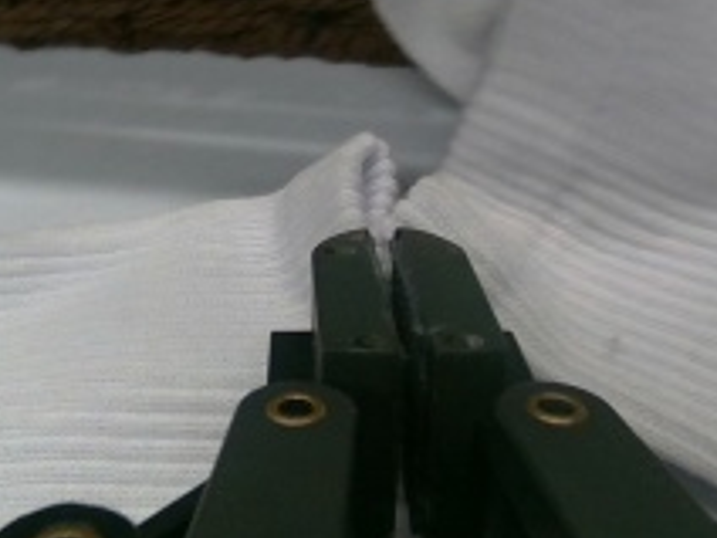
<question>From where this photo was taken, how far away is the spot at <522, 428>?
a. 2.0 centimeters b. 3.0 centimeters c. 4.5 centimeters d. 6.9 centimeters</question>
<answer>d</answer>
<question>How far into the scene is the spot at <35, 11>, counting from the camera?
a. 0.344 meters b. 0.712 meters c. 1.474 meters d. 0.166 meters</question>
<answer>d</answer>
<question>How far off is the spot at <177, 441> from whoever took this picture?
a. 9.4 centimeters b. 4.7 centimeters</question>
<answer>a</answer>
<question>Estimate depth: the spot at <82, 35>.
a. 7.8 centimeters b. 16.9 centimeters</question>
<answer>b</answer>
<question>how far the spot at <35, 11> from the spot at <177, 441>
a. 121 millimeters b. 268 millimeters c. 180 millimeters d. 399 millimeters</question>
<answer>a</answer>
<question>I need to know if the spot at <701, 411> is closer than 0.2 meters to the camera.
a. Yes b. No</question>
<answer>a</answer>
